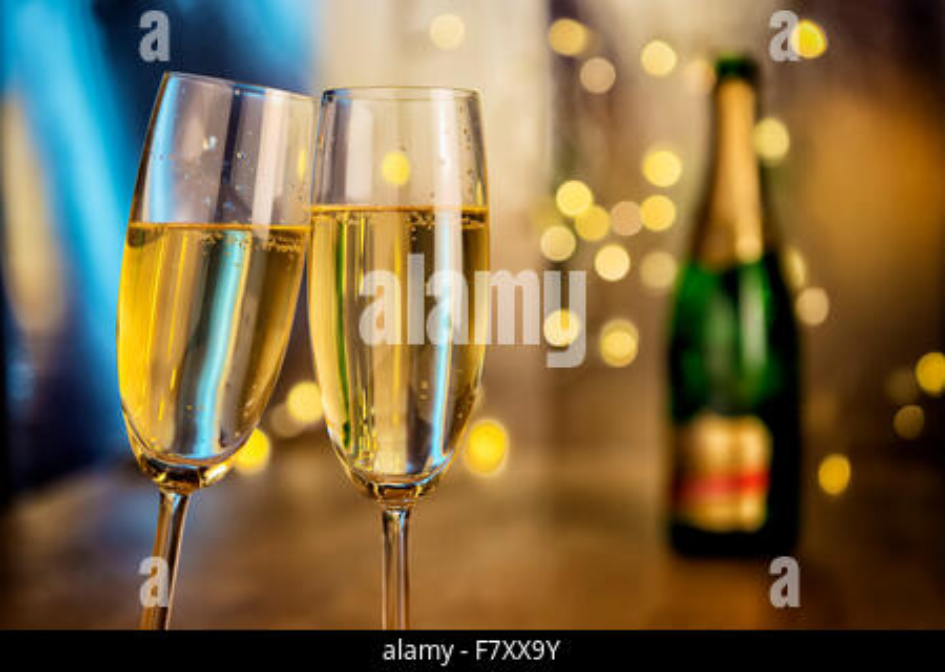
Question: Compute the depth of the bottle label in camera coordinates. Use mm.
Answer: Approx. 921 mm.

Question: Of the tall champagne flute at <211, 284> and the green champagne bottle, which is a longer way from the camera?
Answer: The green champagne bottle.

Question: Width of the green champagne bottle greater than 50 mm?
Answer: Yes.

